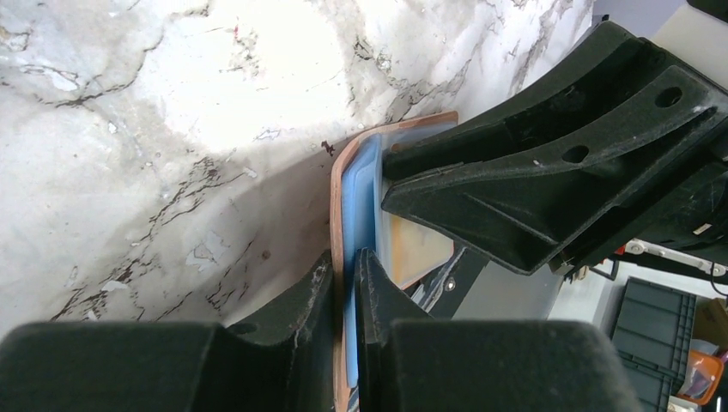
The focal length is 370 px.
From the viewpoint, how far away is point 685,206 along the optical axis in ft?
0.517

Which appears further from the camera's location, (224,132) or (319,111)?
(319,111)

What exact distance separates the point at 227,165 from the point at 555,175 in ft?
0.417

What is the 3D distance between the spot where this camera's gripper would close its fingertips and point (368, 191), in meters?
0.028

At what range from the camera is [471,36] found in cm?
24.5

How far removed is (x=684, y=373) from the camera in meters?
1.987

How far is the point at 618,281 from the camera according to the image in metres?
2.440

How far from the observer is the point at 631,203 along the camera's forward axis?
150 millimetres

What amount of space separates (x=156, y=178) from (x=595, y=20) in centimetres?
63.2

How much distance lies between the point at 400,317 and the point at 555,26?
1.363 ft

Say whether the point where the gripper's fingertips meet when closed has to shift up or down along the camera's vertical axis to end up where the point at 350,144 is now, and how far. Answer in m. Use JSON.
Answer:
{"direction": "up", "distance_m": 0.046}

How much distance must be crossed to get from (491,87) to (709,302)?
2.842 metres

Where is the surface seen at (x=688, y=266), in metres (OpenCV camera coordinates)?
(1.010, 0.177, 1.159)

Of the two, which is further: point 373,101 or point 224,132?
point 373,101

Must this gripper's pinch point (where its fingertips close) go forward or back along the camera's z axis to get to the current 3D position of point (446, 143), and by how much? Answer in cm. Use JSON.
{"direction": "forward", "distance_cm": 2.7}

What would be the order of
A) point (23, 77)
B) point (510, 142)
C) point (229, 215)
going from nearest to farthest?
1. point (23, 77)
2. point (229, 215)
3. point (510, 142)

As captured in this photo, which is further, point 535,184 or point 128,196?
point 535,184

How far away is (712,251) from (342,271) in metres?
0.186

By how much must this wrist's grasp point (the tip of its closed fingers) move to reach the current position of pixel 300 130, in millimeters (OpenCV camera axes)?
(-20, -51, 1)

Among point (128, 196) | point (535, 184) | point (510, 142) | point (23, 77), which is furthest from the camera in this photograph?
point (510, 142)

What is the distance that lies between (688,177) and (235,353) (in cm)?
16.4

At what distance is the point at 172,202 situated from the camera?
0.116 m

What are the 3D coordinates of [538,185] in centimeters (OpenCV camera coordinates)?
(7.1, -1.0, 15.5)

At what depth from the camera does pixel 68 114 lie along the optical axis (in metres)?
0.090

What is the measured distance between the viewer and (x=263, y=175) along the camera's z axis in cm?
14.1

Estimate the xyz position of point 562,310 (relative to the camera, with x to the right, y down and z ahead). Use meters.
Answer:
(1.293, 0.662, 2.447)

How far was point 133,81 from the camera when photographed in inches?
3.92
